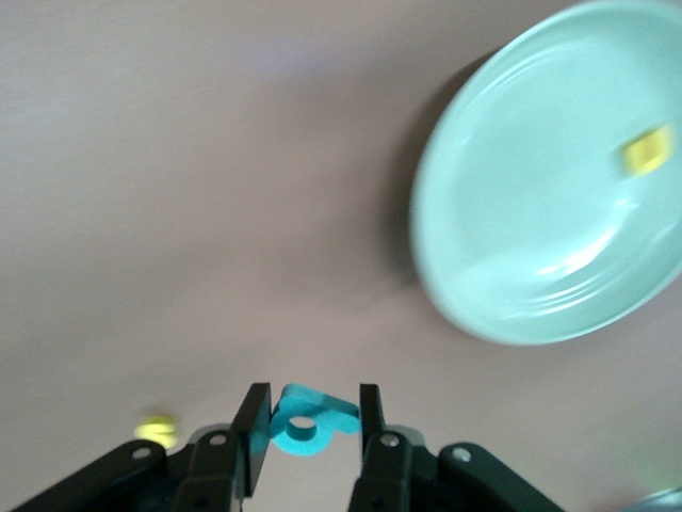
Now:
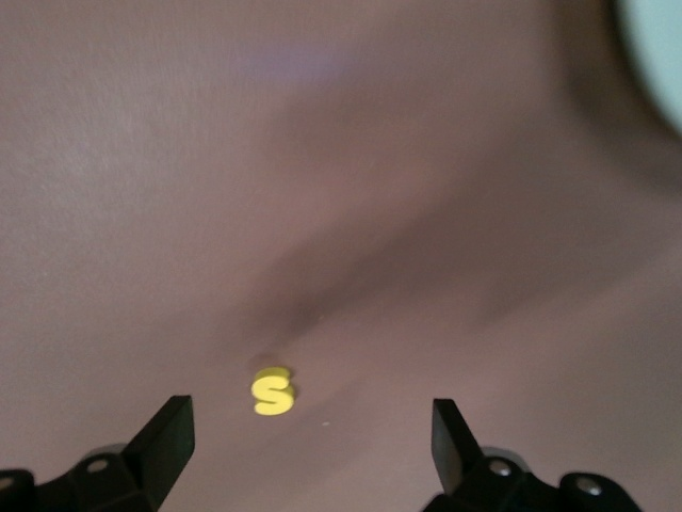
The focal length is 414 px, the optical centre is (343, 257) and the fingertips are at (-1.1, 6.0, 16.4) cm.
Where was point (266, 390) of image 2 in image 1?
[154, 433]
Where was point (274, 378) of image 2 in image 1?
[163, 425]
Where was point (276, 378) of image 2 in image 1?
[165, 425]
